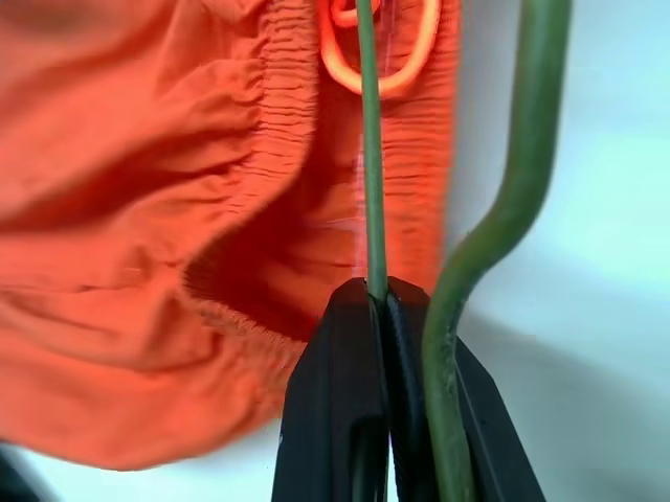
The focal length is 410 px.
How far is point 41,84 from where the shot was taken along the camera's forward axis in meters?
0.159

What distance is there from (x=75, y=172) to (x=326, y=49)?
0.100 m

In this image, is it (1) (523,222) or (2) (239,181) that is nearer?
(1) (523,222)

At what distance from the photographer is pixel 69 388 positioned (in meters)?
0.152

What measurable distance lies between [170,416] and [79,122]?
11.1cm

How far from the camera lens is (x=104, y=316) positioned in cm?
14.6

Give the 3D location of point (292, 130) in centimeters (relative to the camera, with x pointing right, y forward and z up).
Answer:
(-1.0, 10.9, 3.2)

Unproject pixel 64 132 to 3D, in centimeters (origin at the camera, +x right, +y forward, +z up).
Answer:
(-10.0, 15.4, 4.5)

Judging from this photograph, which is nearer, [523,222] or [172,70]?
[523,222]

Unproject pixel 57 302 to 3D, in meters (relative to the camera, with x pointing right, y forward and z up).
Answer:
(-0.103, 0.155, -0.020)

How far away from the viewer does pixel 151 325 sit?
133 mm

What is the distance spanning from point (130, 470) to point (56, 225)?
0.311ft

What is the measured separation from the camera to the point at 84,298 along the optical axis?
151 mm

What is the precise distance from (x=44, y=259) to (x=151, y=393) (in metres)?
0.068

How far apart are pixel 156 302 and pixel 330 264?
0.061 metres

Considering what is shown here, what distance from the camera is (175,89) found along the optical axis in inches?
5.08

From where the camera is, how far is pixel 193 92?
4.87 inches

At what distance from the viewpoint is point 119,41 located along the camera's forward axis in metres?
0.145

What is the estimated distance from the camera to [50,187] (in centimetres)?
15.0

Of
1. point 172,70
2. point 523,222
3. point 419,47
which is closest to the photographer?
point 523,222

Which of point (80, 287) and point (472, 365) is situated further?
point (80, 287)

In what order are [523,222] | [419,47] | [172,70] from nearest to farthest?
[523,222] → [419,47] → [172,70]

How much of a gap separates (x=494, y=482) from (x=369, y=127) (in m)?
0.067
